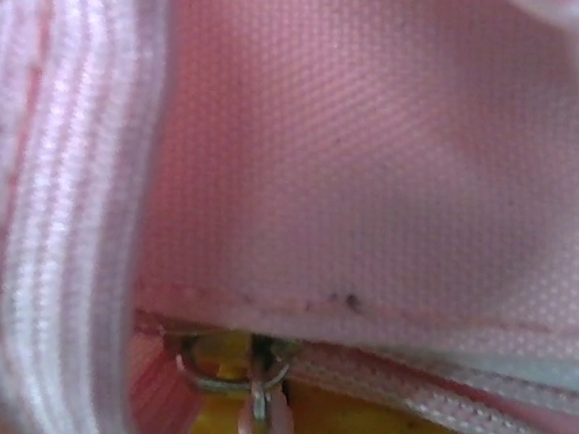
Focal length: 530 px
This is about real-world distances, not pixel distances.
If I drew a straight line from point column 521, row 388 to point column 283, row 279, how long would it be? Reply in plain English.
I'd say 3.2 centimetres.
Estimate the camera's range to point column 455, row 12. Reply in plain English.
Looks like 6.7 centimetres.
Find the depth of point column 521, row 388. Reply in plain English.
Somewhere near 6.6 centimetres.
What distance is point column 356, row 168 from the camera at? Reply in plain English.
6.7 centimetres.
